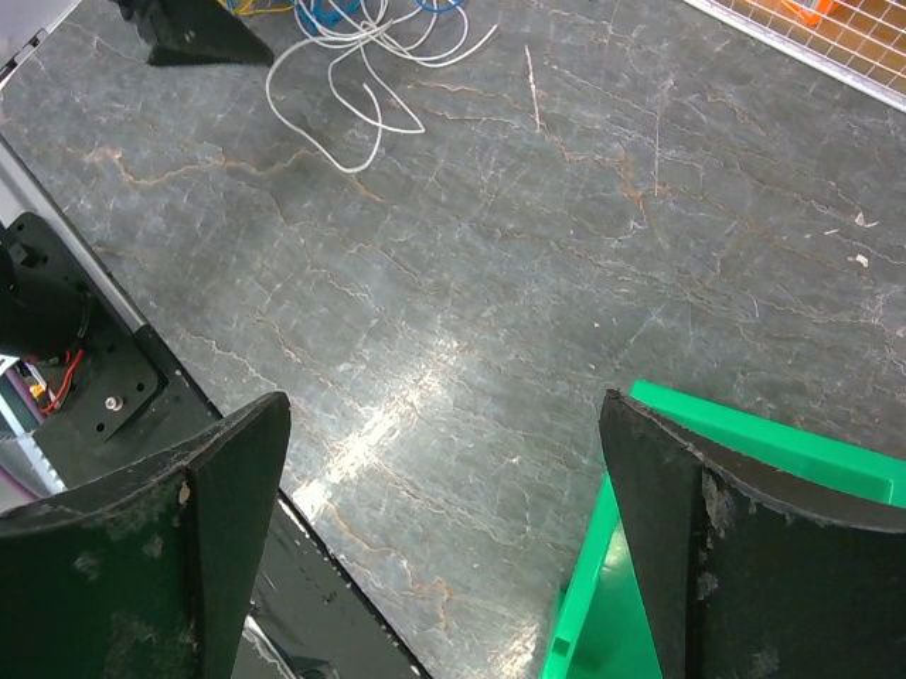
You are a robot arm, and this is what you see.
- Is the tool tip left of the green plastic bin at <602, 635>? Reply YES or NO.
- YES
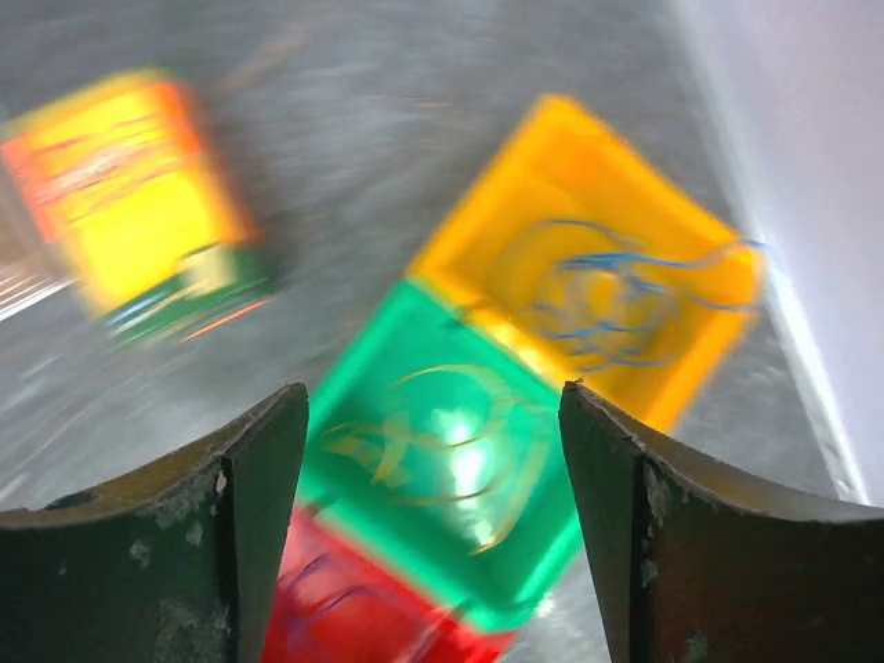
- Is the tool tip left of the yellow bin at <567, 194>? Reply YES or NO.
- YES
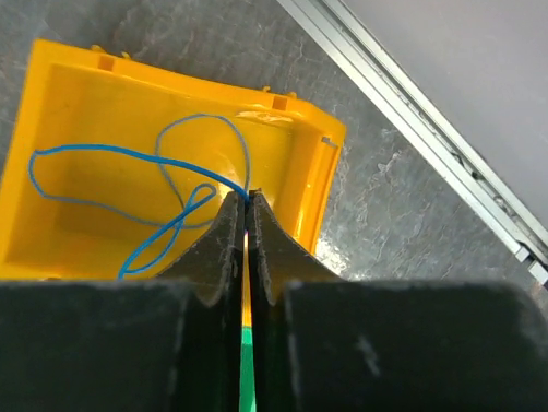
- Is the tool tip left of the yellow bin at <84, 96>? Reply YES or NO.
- NO
